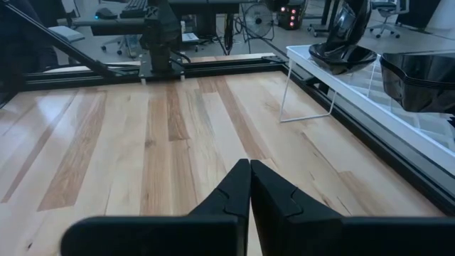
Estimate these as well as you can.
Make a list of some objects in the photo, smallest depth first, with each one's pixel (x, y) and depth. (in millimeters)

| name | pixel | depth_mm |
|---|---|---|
| white wire rack | [432, 134] | 205 |
| black plastic container | [418, 83] | 221 |
| black plastic bowl | [412, 96] | 230 |
| black plastic bowl | [347, 59] | 308 |
| black plastic container | [352, 20] | 318 |
| black fan | [257, 22] | 3939 |

